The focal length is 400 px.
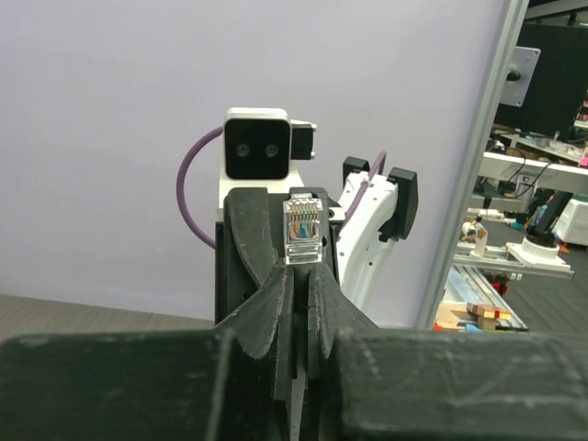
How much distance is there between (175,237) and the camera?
82.8cm

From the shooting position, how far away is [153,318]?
2.774ft

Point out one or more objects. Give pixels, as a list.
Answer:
- clear plug [302,230]

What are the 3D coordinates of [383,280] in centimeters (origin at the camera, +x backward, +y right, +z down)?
(-86.1, 19.6, 13.2)

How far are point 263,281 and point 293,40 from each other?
2.022 ft

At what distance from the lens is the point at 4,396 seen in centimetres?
3.1

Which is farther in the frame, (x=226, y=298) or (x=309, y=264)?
(x=226, y=298)

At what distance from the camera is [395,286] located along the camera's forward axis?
2.828 ft

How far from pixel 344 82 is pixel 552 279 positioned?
3.49 meters

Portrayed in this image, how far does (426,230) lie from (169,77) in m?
0.58

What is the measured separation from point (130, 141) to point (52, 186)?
0.19 metres

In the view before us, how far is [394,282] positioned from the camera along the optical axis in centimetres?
86.0

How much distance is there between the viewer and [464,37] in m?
0.69

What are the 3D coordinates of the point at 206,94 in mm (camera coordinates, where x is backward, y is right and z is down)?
(-732, -160, -231)

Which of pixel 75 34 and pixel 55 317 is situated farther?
pixel 55 317

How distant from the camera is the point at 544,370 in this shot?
31 mm

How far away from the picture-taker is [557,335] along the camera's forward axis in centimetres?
249.3

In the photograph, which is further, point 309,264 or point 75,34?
point 75,34
